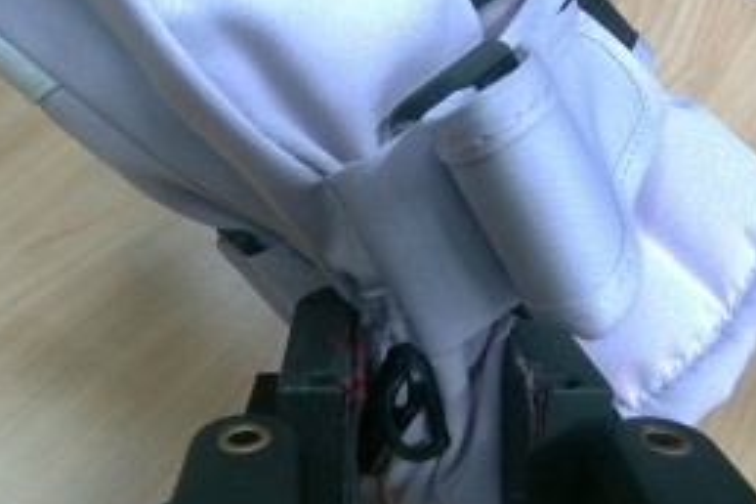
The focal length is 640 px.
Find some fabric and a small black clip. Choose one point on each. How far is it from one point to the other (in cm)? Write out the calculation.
Fabric: at (569, 200), depth ≈ 7.1 cm
Small black clip: at (402, 399), depth ≈ 9.0 cm
Gap in the image plane ≈ 3.0 cm
Depth gap = 9.0 - 7.1 = 1.9 cm
Total distance = √(gap in the image plane² + depth gap²) = √(3.0² + 1.9²) = 3.6 cm
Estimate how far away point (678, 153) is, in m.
0.12
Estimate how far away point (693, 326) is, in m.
0.10
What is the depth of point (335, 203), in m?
0.08
